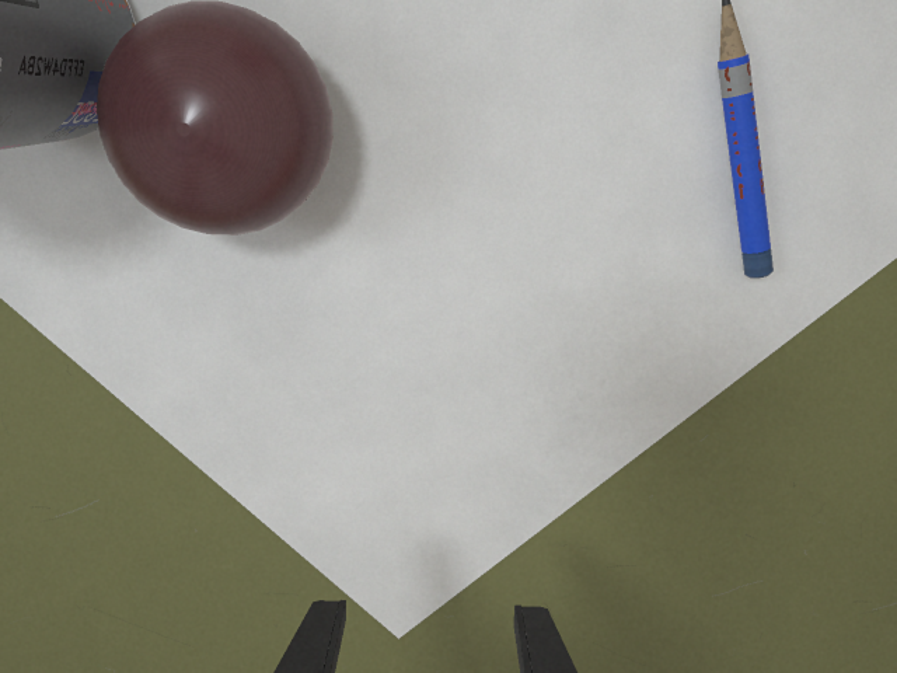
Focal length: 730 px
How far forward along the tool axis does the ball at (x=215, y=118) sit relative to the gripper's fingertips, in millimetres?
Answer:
38 millimetres.
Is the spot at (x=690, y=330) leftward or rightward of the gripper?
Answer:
Right.
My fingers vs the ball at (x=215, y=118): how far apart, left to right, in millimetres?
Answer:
56 millimetres left.
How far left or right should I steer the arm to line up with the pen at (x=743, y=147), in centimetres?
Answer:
10.5 centimetres right.
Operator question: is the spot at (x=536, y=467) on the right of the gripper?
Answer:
Yes.
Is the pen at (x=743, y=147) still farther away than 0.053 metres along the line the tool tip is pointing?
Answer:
Yes.
